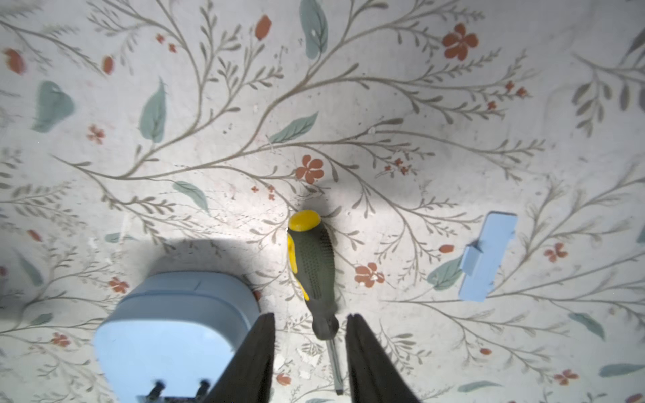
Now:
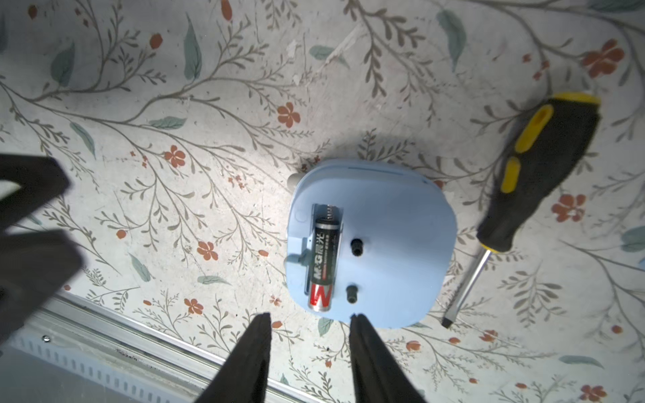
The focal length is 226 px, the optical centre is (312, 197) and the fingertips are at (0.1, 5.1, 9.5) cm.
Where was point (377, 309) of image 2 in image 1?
out of view
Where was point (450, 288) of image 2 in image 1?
[325, 364]
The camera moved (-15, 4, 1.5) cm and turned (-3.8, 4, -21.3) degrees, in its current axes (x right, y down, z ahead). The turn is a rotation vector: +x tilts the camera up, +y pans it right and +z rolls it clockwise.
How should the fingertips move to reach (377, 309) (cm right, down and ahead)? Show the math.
Match in image 1: out of view, so can't triangulate
Estimated depth ≈ 13.6 cm
Right of the camera ≈ 3.9 cm
Down from the camera ≈ 6.3 cm
From the fingertips = (right, down, depth) - fingertips = (3.9, 6.3, 13.6) - (0.1, 5.1, 9.5) = (3.8, 1.2, 4.1) cm
Would closing now pinch that exact spot? no
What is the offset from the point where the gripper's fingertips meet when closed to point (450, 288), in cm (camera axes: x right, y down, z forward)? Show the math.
Match in image 1: (325, 364)
Lens distortion: small
Corrected for the turn = (325, 364) rotated by (3.8, -4, 21.3) degrees = (253, 334)
Shift in x = 253 - 450 = -197 px
Pixels from centre = 253 - 312 = -59 px
Depth = (focal length × move right - pixels from centre × move ahead) / shift = (226 × (-15) - (-59) × 1.5) / (-197) = (-3390 - (-88.5)) / (-197) = -3301.5 / (-197) = 16.8 cm
Right of the camera ≈ 10.3 cm
Down from the camera ≈ 6.4 cm
From the fingertips = (right, down, depth) - fingertips = (10.3, 6.4, 16.8) - (0.1, 5.1, 9.5) = (10.2, 1.3, 7.3) cm
Would closing now pinch that exact spot? no
